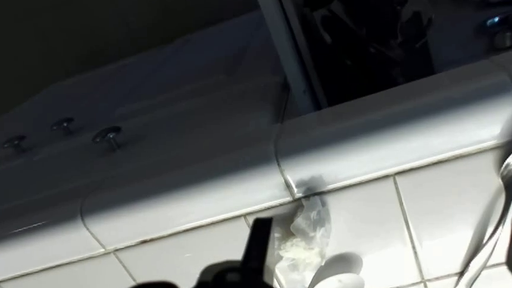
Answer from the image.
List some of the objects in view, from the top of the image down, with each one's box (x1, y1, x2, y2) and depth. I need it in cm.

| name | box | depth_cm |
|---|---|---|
| metal drawer knob | [51, 117, 74, 136] | 57.7 |
| metal drawer knob | [92, 126, 121, 151] | 44.2 |
| metal drawer knob | [2, 135, 27, 154] | 59.2 |

